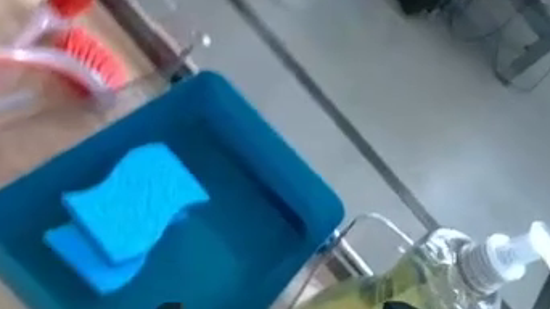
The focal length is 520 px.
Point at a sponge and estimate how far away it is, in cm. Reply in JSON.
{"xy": [123, 210], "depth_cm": 40.1}
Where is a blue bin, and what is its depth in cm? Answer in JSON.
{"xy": [229, 255], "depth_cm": 47.5}
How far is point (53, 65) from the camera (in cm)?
41.1
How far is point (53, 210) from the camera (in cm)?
39.9
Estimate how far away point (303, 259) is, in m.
0.448
